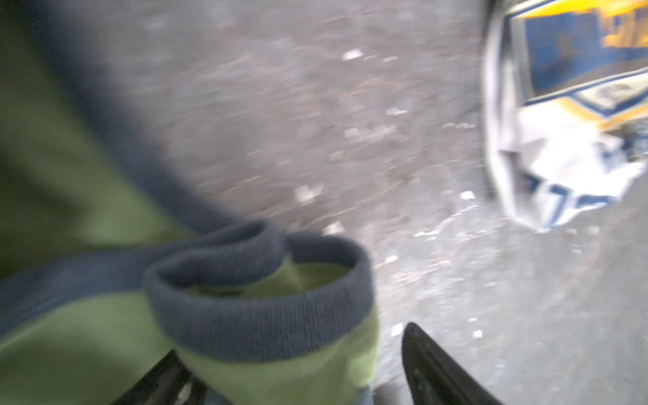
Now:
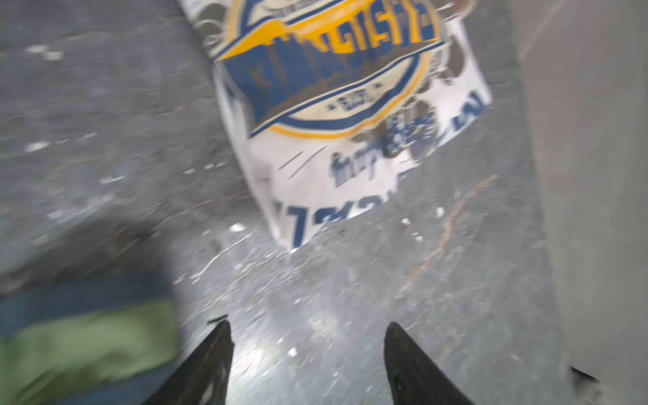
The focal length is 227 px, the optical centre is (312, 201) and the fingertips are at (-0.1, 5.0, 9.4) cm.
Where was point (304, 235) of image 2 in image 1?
[559, 217]
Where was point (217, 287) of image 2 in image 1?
[443, 250]
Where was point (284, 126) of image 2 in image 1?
[572, 100]
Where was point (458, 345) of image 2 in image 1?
[579, 364]
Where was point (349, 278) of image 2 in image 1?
[528, 274]
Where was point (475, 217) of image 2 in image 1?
[615, 244]
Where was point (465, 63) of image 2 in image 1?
out of view
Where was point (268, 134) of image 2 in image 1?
[551, 105]
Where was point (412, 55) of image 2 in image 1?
out of view
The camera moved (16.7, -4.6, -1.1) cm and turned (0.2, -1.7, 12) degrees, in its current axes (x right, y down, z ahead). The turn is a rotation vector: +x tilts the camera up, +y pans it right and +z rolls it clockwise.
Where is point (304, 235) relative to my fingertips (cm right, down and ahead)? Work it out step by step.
In image 1: (559, 217)
Lens distortion: small
Without the rotation = (559, 217) rotated by (-0.2, 1.7, -12) degrees = (572, 164)
Parallax in x = 572 - 304 = 268 px
Pixels from centre = 572 - 312 = 260 px
Depth = (focal length × move right - pixels from centre × move ahead) / parallax = (227 × 16.7 - 260 × (-1.1)) / 268 = (3790.9 - (-286)) / 268 = 4076.9 / 268 = 15.2 cm
Right of the camera ≈ -0.5 cm
Down from the camera ≈ 2.1 cm
Offset = (right, down, depth) - fingertips = (-0.5, 2.1, 15.2) - (-0.1, 5.0, 9.4) = (-0.4, -2.9, 5.8) cm
Is that point where the fingertips would close? no
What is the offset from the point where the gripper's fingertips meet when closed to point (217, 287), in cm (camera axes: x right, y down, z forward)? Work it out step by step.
In image 1: (443, 250)
Lens distortion: small
Without the rotation = (443, 250) rotated by (-0.2, 1.7, -12) degrees = (460, 222)
Parallax in x = 460 - 217 = 243 px
Pixels from centre = 460 - 312 = 148 px
Depth = (focal length × move right - pixels from centre × move ahead) / parallax = (227 × 16.7 - 148 × (-1.1)) / 243 = (3790.9 - (-162.8)) / 243 = 3953.7 / 243 = 16.3 cm
Right of the camera ≈ -6.8 cm
Down from the camera ≈ 5.8 cm
Offset = (right, down, depth) - fingertips = (-6.8, 5.8, 16.3) - (-0.1, 5.0, 9.4) = (-6.7, 0.8, 6.9) cm
Is that point where the fingertips would close? no
